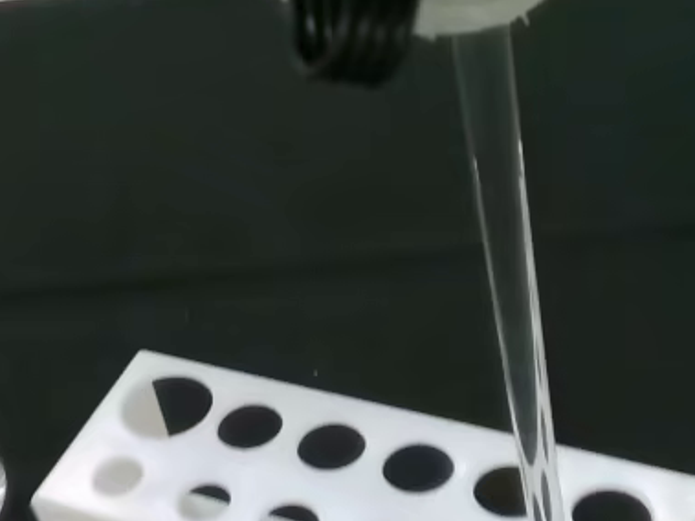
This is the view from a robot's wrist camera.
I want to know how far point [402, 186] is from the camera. 59.8 centimetres.
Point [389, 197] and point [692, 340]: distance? 17.3 centimetres.
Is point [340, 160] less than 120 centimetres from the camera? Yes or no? Yes.
